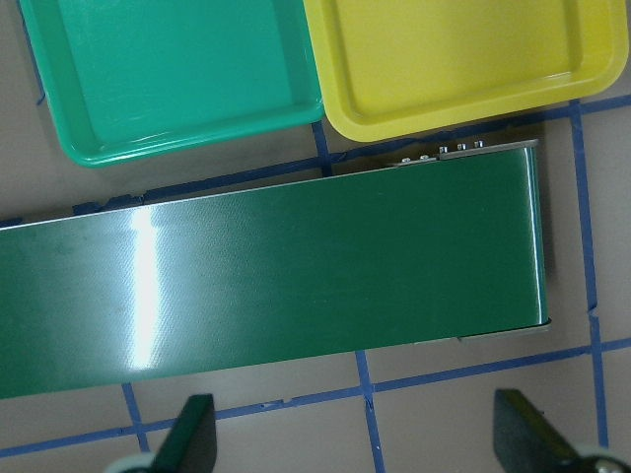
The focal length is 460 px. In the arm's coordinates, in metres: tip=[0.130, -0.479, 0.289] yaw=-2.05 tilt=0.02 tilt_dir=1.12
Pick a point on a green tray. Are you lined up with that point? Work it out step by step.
Green tray: at (148, 78)
Spot straight below the gripper: (337, 275)
Gap right in the picture ≈ -0.170 m
Gap up in the picture ≈ 0.177 m
Picture right, in the arm's axes = (cos(yaw), sin(yaw)) = (cos(-2.05), sin(-2.05)) = (-0.461, -0.887)
Picture up, in the arm's axes = (-sin(yaw), cos(yaw)) = (0.887, -0.461)
Move = gap right × picture right + gap up × picture up = -0.170 × (-0.461, -0.887) + 0.177 × (0.887, -0.461) = (0.235, 0.069) m
Target = tip + move = (0.130, -0.479) + (0.235, 0.069) = (0.365, -0.410) m
Length of the move = √(0.235² + 0.069²) = 0.245 m
Lined up (within 0.02 m)? 0.245 ≥ 0.02, so no
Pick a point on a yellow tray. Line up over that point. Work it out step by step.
Yellow tray: at (406, 66)
Spot straight below the gripper: (337, 275)
Gap right in the picture ≈ 0.068 m
Gap up in the picture ≈ 0.182 m
Picture right, in the arm's axes = (cos(yaw), sin(yaw)) = (cos(-2.05), sin(-2.05)) = (-0.461, -0.887)
Picture up, in the arm's axes = (-sin(yaw), cos(yaw)) = (0.887, -0.461)
Move = gap right × picture right + gap up × picture up = 0.068 × (-0.461, -0.887) + 0.182 × (0.887, -0.461) = (0.130, -0.144) m
Target = tip + move = (0.130, -0.479) + (0.130, -0.144) = (0.260, -0.623) m
Length of the move = √(0.130² + (-0.144)²) = 0.194 m
Lined up before moving (within 0.02 m)? 0.194 ≥ 0.02, so no
